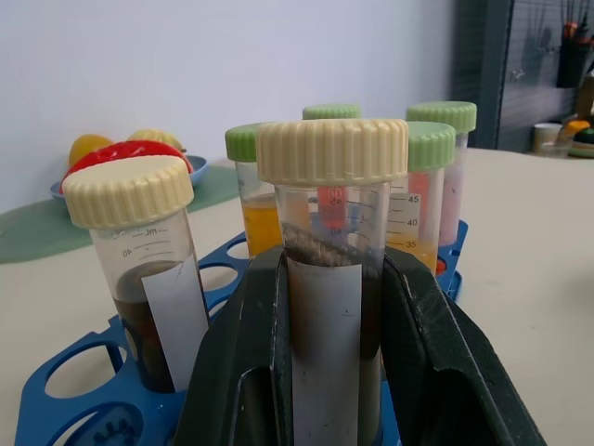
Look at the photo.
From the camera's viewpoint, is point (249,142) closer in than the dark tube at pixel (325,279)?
no

